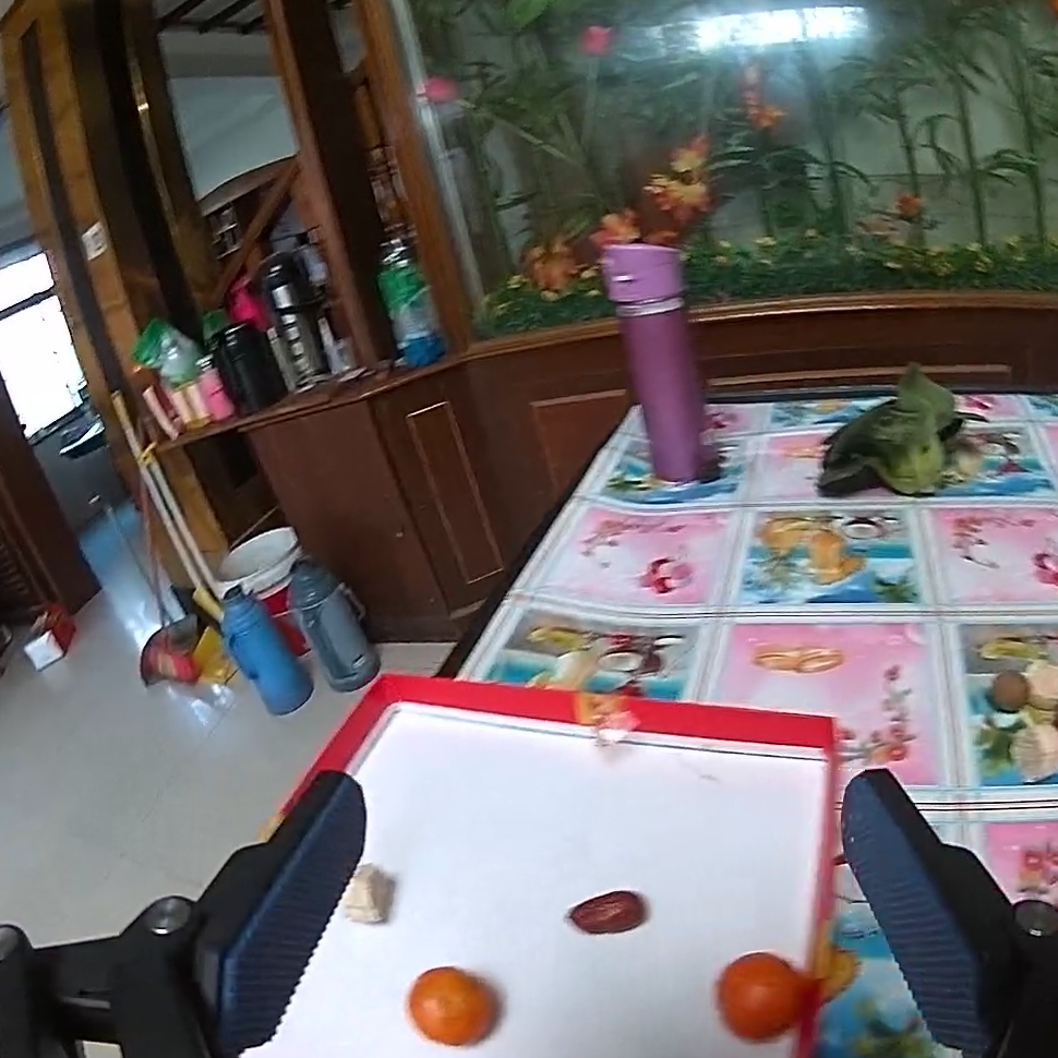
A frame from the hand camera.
For someone opposite the camera, to bring the pale beige chunk located at (371, 897) closer to the dark red date located at (605, 910), should I say move it to your right or left?
left
When the wrist drifts right in the image from above the dark red date located at (605, 910), is it going away from or toward the pale beige chunk located at (371, 897)?
away from
Suppose the purple flask located at (658, 362) and the dark red date located at (605, 910) traded spots. Would the purple flask located at (658, 362) then be farther from the camera than the dark red date located at (605, 910)?
no
If the camera fired its flash, would the pale beige chunk located at (371, 897) catch more of that light than the green leafy vegetable located at (898, 439)?
yes
Which half of the photo could you skip when looking for the green leafy vegetable located at (898, 439), left or right?
left
Using screen coordinates where y increases downward, is the dy needed to move a cursor from the purple flask located at (658, 362) to the pale beige chunk located at (371, 897) negative or positive?
positive
